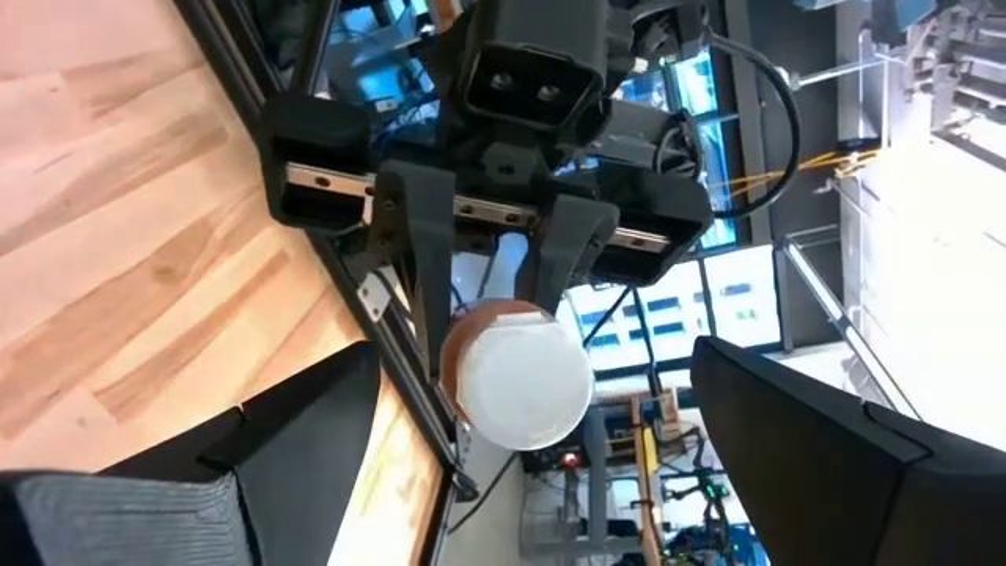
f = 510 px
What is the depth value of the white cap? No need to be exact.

The depth is 10 cm.

